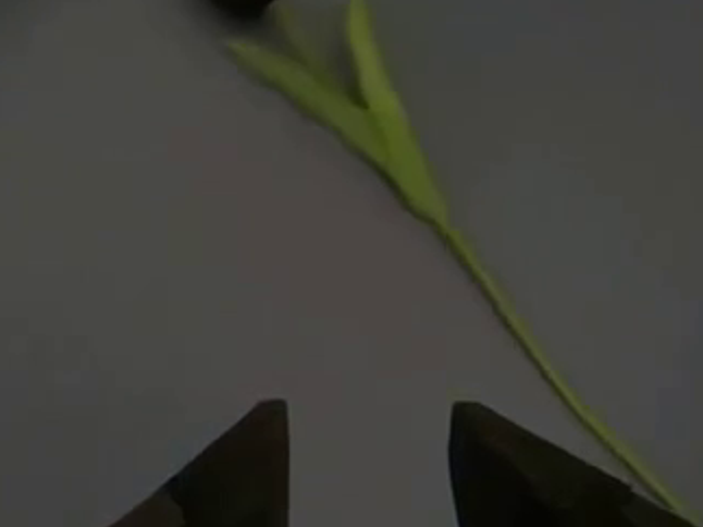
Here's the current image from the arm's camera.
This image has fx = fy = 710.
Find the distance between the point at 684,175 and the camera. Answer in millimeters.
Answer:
about 347 mm
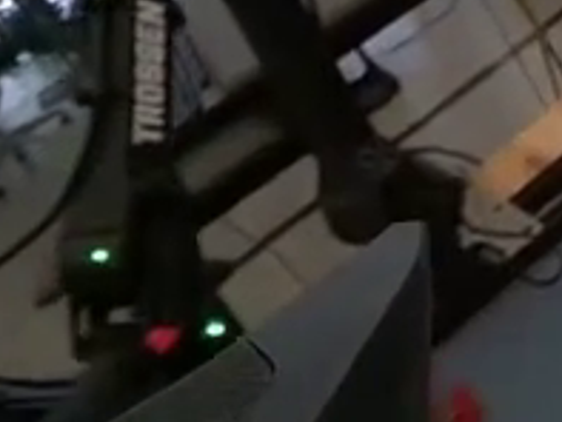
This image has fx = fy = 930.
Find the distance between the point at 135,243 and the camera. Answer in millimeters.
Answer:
about 550 mm
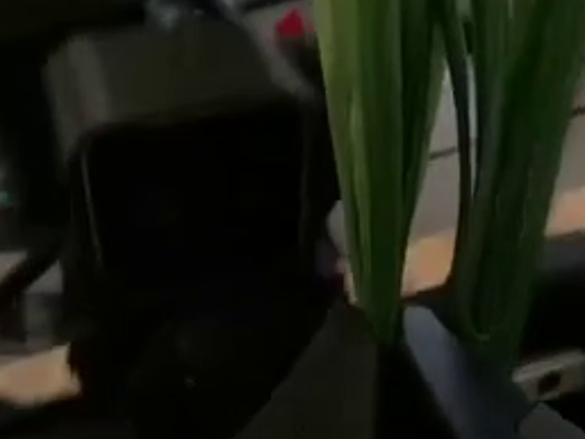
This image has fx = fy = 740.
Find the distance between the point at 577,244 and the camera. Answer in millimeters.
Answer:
about 165 mm
